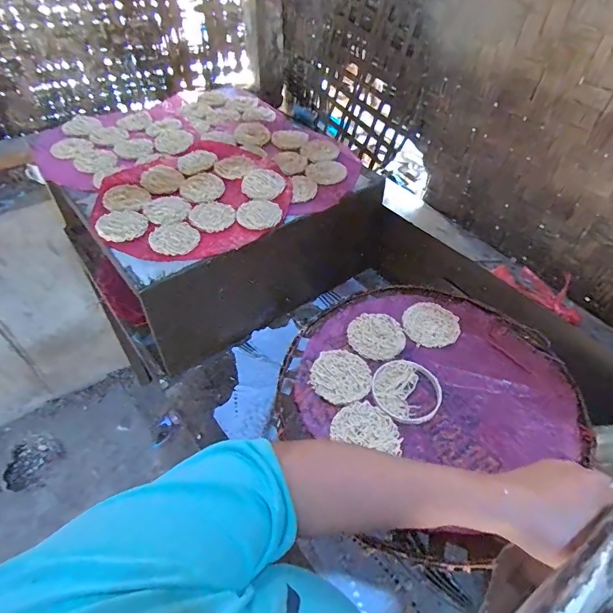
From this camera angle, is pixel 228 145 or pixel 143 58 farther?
pixel 143 58

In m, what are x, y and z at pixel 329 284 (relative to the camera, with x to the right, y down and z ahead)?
(0.051, -0.049, 0.920)

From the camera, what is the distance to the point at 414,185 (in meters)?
1.114

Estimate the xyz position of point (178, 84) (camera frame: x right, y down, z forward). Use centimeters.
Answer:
(-37.8, -65.4, 123.5)

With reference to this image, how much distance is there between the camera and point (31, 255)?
1143mm

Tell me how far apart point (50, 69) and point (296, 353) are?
1.020m

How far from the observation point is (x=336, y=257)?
0.890 m

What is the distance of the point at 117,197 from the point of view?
2.479 feet

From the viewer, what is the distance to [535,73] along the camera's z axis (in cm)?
71.2

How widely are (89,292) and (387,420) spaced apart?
3.876ft

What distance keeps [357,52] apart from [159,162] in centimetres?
57.2

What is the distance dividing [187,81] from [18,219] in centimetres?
61.5

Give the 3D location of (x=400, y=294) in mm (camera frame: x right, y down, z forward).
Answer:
(152, -19, 678)

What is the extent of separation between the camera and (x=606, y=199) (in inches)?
28.10

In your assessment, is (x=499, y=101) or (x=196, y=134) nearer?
(x=499, y=101)

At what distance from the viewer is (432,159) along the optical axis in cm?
100.0

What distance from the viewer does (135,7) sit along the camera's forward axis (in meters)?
1.086

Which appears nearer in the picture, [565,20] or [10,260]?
[565,20]

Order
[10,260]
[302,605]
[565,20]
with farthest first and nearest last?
1. [10,260]
2. [565,20]
3. [302,605]

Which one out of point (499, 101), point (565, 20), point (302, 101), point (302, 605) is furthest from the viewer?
point (302, 101)

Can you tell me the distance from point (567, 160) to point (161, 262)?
71.6 centimetres

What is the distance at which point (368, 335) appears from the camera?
0.604 m

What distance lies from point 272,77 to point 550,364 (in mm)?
1197
